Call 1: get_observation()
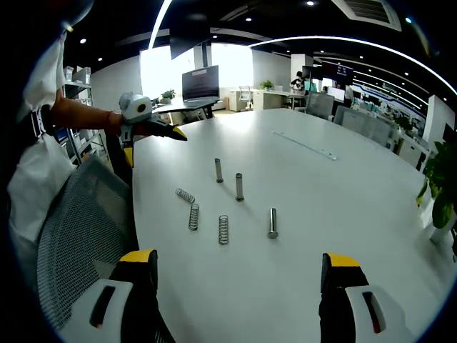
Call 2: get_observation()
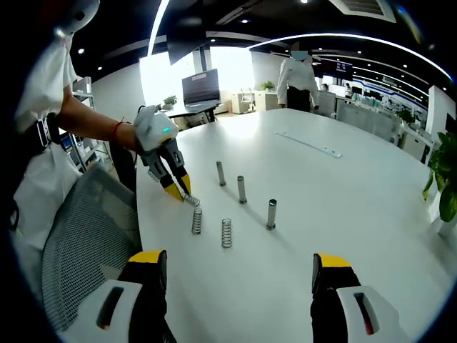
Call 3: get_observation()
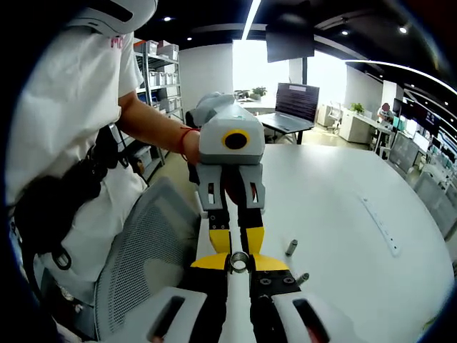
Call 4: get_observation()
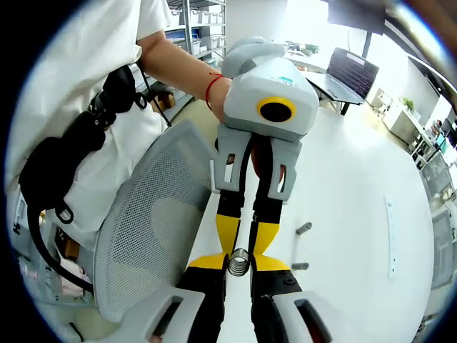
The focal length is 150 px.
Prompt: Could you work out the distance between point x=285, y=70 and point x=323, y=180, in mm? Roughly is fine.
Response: 365

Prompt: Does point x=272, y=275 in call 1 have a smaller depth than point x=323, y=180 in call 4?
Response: yes

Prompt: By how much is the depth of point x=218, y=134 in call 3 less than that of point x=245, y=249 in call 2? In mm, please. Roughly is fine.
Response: 63

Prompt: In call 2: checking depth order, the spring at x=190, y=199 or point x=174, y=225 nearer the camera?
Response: point x=174, y=225

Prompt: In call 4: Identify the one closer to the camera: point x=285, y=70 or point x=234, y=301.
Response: point x=285, y=70

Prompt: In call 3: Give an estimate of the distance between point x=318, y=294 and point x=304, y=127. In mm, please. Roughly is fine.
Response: 793

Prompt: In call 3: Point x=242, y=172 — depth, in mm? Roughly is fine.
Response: 190

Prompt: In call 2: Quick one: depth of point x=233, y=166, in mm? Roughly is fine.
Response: 416

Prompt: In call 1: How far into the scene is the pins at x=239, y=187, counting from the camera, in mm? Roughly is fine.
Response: 280

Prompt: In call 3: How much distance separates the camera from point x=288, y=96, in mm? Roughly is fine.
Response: 836

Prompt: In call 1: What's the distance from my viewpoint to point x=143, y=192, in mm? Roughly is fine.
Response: 327

